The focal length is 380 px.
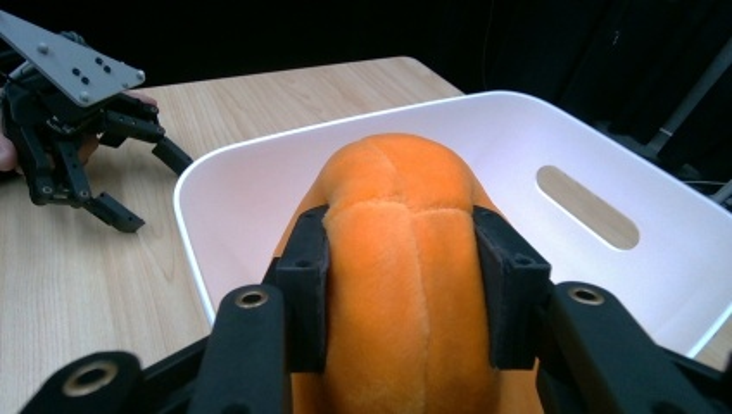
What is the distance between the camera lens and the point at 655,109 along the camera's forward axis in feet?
5.661

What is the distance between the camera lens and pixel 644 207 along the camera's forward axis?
0.234m

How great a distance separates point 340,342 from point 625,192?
24.2cm

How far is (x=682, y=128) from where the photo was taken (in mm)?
1587

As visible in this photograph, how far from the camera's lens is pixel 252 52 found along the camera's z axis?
1.207 m

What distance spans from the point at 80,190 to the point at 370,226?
29.4 cm

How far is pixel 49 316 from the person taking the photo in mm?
259

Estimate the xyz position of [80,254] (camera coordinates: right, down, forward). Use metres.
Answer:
(-0.228, 0.038, 0.298)

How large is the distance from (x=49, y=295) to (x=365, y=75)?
1.568 ft

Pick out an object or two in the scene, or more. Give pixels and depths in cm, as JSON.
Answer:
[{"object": "plush", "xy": [406, 214], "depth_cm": 8.3}, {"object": "slot handle", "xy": [587, 207], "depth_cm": 43.0}, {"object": "bin", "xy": [259, 150], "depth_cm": 19.4}]

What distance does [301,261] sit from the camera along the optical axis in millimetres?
76

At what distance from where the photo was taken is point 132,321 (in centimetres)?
26.6

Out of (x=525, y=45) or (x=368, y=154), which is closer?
(x=368, y=154)

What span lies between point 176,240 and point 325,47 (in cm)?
118.2

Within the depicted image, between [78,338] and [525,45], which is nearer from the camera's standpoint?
[78,338]

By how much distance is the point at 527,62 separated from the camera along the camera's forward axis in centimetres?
142.9

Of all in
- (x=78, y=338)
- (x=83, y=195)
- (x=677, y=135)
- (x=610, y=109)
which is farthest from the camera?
(x=610, y=109)

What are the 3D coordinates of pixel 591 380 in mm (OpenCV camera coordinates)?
(32, 25, 53)
